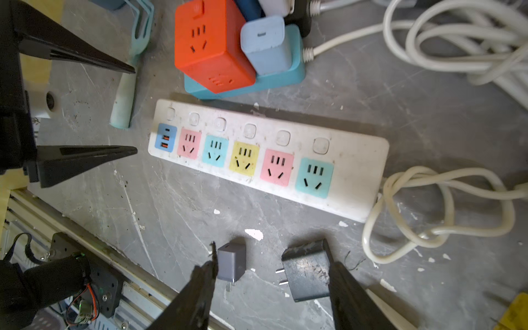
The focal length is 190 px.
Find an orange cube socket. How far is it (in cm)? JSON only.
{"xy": [209, 57], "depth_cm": 16.5}
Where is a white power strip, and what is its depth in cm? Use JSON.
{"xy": [318, 166], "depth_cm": 18.9}
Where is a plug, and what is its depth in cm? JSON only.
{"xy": [307, 260], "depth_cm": 19.4}
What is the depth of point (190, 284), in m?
0.08
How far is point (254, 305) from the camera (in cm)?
24.1
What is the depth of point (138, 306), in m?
0.31
